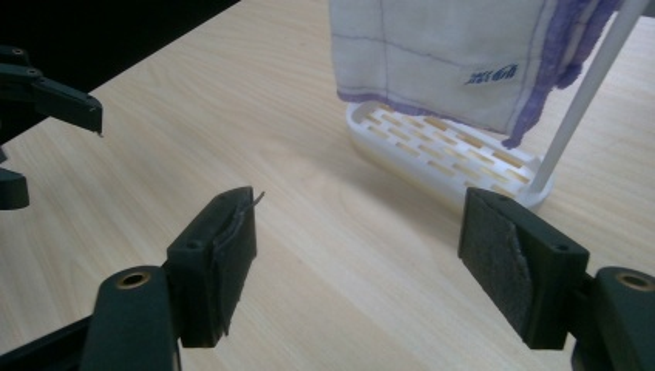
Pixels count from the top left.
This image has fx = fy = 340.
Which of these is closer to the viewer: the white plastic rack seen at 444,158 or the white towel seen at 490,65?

Looks like the white towel.

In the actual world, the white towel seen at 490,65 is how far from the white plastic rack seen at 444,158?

About 102 millimeters.

